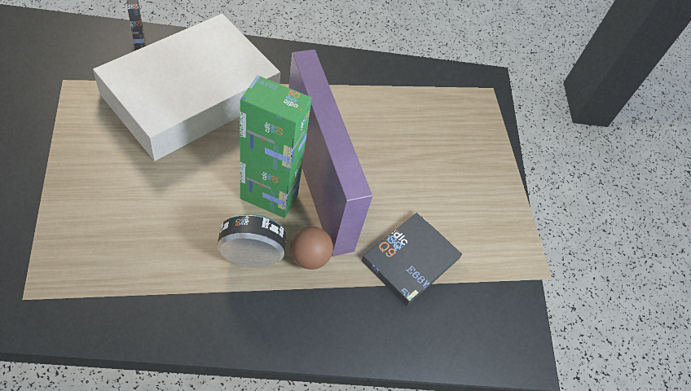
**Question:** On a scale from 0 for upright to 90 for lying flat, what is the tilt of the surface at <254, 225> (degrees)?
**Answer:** 87

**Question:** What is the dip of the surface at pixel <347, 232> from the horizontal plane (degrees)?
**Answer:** 90

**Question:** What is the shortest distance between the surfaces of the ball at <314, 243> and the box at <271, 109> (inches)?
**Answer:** 1.6

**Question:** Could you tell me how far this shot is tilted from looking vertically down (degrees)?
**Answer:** 34

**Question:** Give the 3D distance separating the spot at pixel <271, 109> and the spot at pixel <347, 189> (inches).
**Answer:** 5.1

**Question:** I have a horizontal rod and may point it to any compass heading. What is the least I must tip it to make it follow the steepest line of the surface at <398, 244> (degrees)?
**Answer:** 0

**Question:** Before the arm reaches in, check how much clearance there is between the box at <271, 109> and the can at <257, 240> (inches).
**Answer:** 1.8

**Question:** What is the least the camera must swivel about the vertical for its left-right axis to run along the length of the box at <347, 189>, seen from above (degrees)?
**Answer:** 72

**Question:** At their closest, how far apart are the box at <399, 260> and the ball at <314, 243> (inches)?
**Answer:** 1.7

